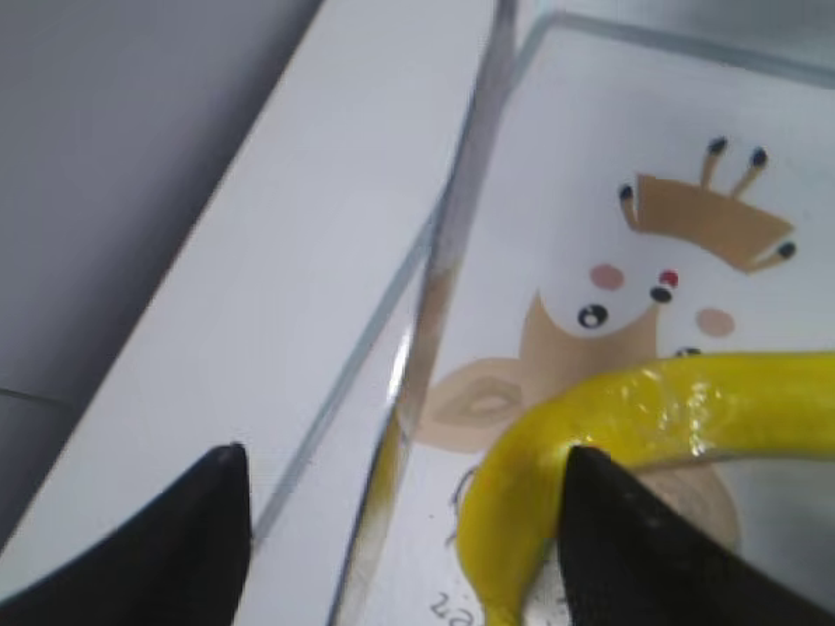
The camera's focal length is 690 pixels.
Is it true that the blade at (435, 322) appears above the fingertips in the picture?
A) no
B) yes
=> B)
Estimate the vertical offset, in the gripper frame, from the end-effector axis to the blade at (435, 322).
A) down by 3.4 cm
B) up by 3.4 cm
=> A)
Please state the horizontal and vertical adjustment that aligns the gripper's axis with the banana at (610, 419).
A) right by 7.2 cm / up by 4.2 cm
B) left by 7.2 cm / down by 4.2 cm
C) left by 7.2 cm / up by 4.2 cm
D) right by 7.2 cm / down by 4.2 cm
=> D)
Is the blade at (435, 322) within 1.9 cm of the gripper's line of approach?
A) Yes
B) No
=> B)
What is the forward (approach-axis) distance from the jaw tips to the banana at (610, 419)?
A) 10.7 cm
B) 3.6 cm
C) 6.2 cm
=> A)
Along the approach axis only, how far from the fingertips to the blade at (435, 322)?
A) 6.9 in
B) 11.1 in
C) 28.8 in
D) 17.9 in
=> A)
